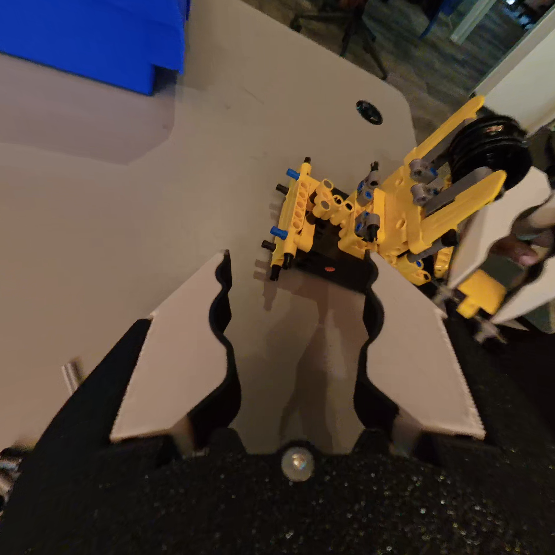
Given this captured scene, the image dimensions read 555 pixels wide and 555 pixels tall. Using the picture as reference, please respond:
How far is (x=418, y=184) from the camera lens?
0.459ft

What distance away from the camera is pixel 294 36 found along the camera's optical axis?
0.31 m

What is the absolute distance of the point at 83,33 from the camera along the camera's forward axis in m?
0.17

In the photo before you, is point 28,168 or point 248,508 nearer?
point 248,508

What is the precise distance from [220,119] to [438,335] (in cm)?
21.7

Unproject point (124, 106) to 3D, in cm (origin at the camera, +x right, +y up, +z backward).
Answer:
(-9.8, 11.2, -19.9)

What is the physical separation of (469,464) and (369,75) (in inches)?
16.07

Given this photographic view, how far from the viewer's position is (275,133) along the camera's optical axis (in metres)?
0.24

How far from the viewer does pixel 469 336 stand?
3.15 inches

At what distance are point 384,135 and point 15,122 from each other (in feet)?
0.97

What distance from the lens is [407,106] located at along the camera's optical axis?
34.3cm

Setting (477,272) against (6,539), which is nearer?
(6,539)

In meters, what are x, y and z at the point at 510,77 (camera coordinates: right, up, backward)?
(1.800, 1.531, -2.068)

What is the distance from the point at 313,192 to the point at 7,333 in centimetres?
16.2

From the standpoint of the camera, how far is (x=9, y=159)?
0.16m

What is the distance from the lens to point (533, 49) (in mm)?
1908

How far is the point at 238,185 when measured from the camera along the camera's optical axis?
20.6 centimetres

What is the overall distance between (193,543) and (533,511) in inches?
2.22

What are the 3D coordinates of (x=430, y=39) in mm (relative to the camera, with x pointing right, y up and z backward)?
(1440, 2208, -2568)

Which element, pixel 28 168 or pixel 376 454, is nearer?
pixel 376 454

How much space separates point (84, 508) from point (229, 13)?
0.37 metres
